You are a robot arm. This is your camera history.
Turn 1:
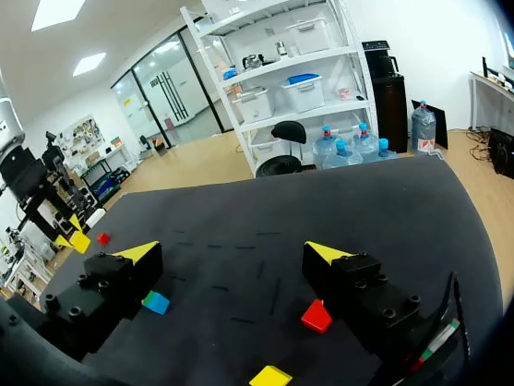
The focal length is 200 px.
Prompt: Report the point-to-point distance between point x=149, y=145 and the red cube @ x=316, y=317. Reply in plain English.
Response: Best guess: 16.0 feet.

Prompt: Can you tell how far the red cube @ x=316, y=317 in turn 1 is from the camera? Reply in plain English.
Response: It's about 0.6 feet away.

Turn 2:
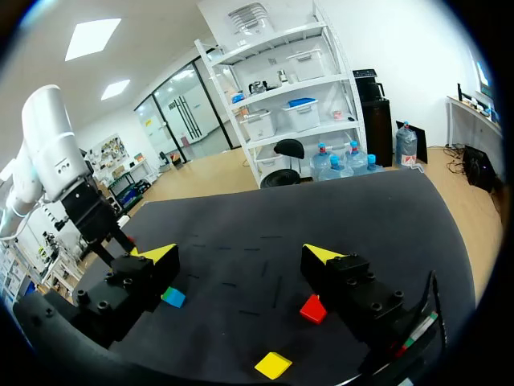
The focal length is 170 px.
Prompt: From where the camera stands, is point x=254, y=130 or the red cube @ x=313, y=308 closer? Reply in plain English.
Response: The red cube @ x=313, y=308.

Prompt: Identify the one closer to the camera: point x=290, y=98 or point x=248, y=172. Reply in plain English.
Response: Point x=290, y=98, it seems.

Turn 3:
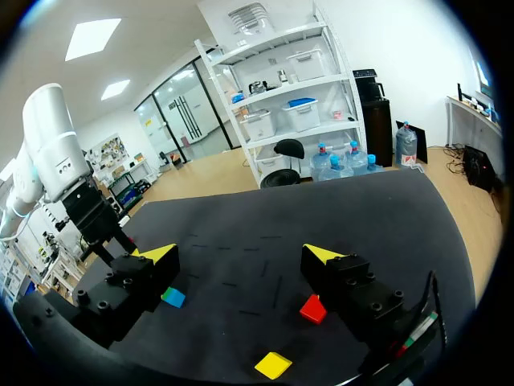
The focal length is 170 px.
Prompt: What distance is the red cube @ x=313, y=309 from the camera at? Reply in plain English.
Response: It's 0.5 feet away.

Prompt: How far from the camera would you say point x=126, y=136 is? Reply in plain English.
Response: I'd say 11.7 feet.

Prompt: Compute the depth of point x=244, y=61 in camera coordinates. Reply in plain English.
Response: Depth: 4.8 feet.

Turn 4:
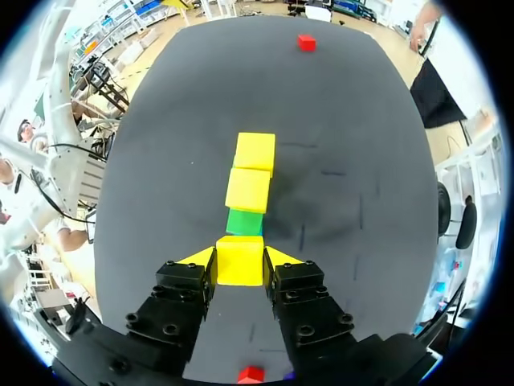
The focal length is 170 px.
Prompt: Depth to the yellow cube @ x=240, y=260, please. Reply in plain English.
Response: Around 0.3 feet.

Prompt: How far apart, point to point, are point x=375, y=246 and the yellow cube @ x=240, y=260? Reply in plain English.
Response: Around 0.7 feet.

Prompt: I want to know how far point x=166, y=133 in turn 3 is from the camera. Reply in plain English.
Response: Approximately 12.9 feet.

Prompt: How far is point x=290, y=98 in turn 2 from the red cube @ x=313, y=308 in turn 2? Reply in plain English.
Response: My estimate is 5.8 feet.

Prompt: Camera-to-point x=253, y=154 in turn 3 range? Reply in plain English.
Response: The camera is 5.6 feet from point x=253, y=154 in turn 3.

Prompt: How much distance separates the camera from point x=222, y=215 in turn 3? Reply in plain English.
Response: It's 1.5 feet away.

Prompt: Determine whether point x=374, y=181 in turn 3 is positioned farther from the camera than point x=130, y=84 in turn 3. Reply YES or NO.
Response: NO.

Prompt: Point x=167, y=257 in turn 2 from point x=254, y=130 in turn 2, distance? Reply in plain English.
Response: Roughly 5.0 feet in a straight line.

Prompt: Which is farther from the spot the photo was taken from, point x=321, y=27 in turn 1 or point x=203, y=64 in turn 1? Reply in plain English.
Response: Looks like point x=203, y=64 in turn 1.

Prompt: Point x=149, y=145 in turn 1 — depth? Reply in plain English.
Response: The depth is 13.4 feet.

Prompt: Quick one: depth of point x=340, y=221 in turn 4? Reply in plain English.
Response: About 0.6 feet.

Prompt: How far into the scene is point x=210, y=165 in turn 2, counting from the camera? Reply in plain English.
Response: The camera is 10.9 feet from point x=210, y=165 in turn 2.

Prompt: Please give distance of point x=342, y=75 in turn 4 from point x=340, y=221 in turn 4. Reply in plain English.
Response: 0.9 feet

